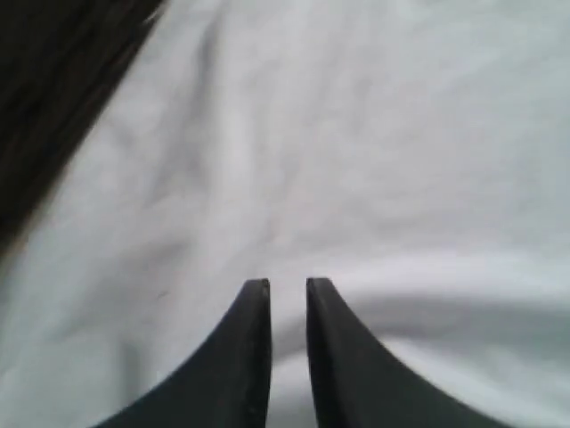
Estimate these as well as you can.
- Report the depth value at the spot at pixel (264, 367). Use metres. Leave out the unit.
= 0.094
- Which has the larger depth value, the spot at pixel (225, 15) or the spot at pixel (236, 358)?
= spot at pixel (225, 15)
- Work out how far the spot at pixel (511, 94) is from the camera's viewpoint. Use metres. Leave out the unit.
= 0.237
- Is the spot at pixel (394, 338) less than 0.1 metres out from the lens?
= nope
